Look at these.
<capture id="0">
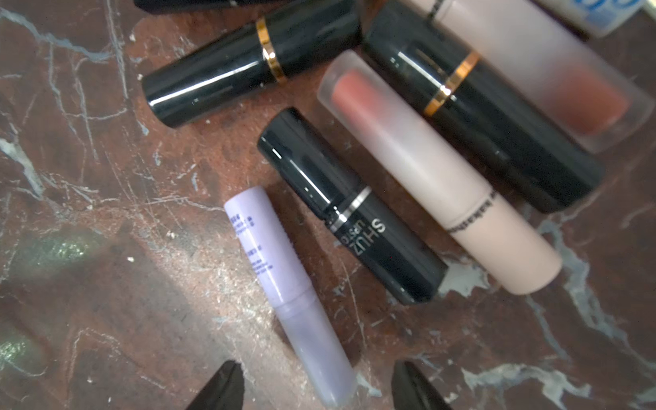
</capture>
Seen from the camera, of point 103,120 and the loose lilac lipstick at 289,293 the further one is point 103,120.
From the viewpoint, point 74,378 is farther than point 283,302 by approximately 0.034 metres.
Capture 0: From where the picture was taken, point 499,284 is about 0.101 metres away.
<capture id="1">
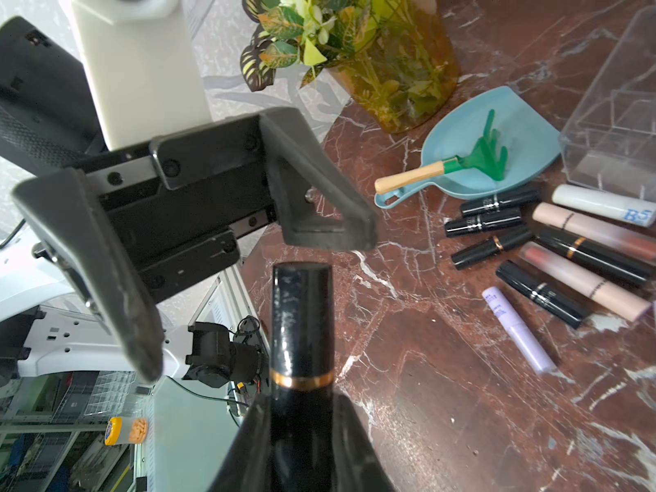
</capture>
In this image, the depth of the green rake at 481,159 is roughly 0.375 metres.
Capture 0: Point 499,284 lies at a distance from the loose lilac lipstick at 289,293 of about 0.077 metres.
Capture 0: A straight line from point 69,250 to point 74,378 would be 0.064 metres long.
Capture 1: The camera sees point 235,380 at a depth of 0.471 metres.
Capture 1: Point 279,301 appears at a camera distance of 0.080 metres.
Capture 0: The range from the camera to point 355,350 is 0.110 metres.
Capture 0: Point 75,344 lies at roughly 0.129 metres from the camera.
